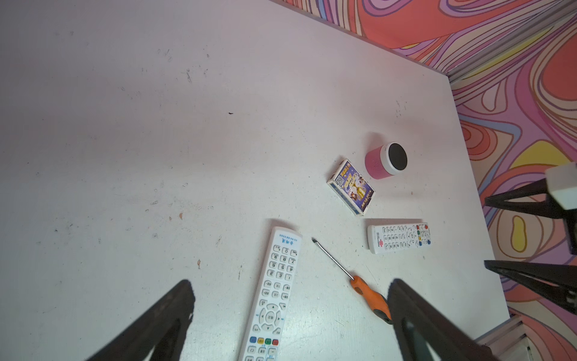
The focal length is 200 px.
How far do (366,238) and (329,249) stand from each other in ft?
0.291

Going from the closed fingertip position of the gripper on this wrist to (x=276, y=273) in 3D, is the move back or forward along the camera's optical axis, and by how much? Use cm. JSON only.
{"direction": "forward", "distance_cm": 19.0}

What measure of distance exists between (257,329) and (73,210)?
25.4 centimetres

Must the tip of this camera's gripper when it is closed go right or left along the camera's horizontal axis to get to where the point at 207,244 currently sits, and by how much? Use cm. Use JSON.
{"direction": "left", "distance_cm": 11.1}

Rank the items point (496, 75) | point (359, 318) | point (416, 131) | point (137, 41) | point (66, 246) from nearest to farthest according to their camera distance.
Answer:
point (66, 246) < point (137, 41) < point (359, 318) < point (416, 131) < point (496, 75)

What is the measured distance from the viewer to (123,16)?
29.2 centimetres

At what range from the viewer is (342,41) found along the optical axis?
0.492 metres

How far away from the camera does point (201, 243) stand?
0.893 feet

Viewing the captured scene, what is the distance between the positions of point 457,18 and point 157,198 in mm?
802

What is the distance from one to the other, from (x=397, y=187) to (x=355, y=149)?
0.137 meters

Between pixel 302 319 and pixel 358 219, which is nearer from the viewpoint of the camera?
pixel 302 319

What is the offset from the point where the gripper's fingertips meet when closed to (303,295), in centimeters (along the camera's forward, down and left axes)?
(22.3, 12.2, -2.2)

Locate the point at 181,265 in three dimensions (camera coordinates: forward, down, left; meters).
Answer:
(0.257, 0.105, 0.139)

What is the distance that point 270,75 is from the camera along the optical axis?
0.380 meters

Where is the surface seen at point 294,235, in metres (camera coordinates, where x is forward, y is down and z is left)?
(0.307, 0.082, -0.006)

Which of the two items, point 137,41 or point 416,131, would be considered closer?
point 137,41

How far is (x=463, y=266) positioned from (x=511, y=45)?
626mm

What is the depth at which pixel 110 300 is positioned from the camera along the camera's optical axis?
0.223m

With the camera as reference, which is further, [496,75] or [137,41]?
[496,75]

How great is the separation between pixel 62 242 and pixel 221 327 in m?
0.200

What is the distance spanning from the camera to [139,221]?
24.9cm

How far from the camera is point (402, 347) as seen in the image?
0.083 m

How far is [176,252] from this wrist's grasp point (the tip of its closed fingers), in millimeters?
222

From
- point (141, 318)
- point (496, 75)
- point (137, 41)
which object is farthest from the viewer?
point (496, 75)

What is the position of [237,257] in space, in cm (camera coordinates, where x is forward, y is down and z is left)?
(28.7, 10.7, 7.5)

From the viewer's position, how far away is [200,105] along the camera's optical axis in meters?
0.311

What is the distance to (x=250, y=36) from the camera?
379mm
